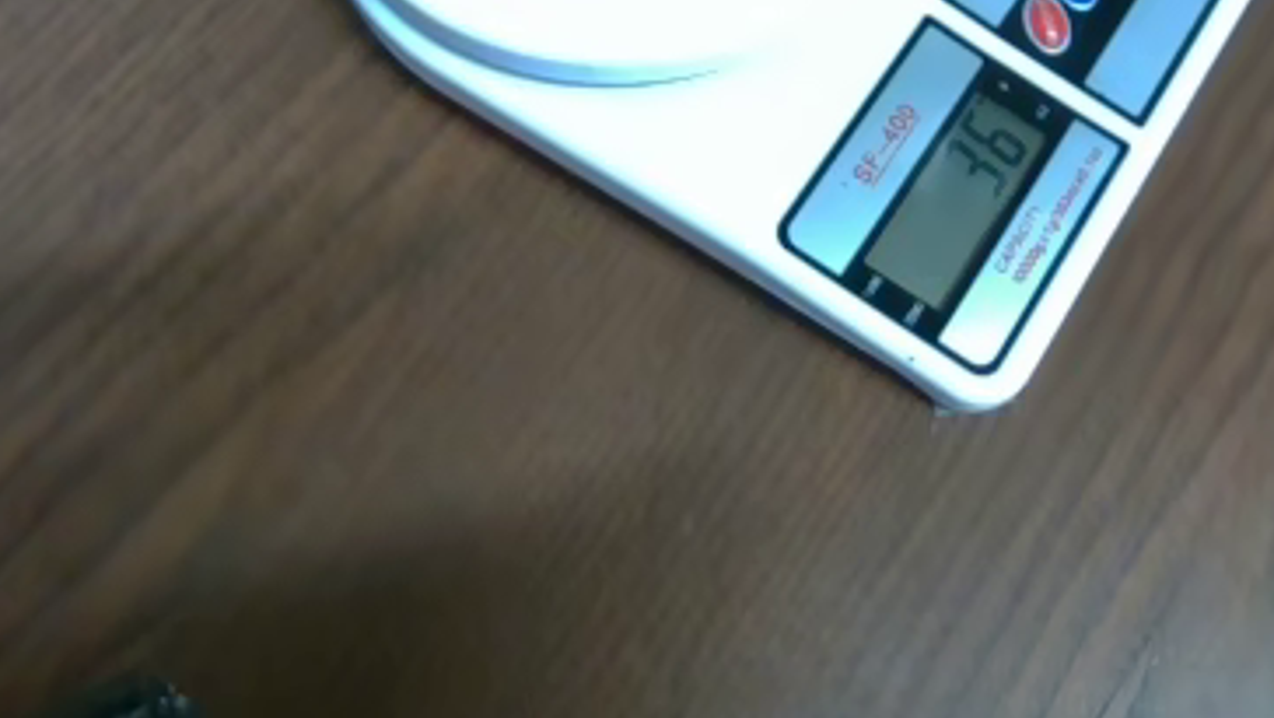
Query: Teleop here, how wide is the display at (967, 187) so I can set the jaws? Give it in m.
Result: 0.020 m
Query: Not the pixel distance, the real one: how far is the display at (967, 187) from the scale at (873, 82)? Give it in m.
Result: 0.032 m
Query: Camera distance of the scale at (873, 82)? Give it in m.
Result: 0.254 m
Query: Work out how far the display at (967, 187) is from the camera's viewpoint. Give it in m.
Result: 0.250 m
